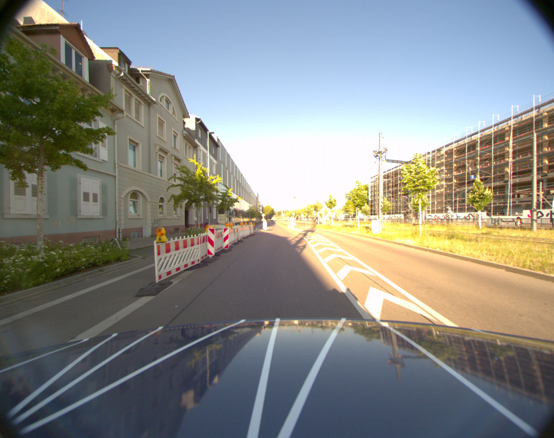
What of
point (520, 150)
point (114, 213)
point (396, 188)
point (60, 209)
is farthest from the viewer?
point (396, 188)

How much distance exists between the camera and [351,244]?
12.0 metres

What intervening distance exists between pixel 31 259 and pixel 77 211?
664 centimetres

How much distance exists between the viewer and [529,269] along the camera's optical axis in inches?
212

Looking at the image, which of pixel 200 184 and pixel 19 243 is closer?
pixel 19 243

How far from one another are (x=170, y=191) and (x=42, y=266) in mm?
15717

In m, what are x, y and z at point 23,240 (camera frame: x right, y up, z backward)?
(-10.26, -0.77, -7.85)

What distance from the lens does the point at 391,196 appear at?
7603 centimetres

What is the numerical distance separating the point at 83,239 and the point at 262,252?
31.5ft

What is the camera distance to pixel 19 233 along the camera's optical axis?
774 cm

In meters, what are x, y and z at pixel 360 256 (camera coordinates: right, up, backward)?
(3.61, -1.53, -8.52)

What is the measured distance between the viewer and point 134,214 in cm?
1507

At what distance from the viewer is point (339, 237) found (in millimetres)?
17049

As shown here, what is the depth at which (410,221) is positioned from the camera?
128 feet

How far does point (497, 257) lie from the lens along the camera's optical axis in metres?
6.85

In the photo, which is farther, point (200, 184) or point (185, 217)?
point (185, 217)

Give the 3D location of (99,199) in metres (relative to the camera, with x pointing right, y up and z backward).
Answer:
(-10.41, 1.25, -11.37)

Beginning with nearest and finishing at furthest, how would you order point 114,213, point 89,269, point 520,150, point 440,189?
point 89,269
point 114,213
point 520,150
point 440,189

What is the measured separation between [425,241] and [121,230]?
1880 centimetres

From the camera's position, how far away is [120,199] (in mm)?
12847

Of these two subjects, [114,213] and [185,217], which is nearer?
[114,213]

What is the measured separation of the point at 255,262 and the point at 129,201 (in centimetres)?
1215

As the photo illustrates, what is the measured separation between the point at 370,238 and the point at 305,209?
4945 cm
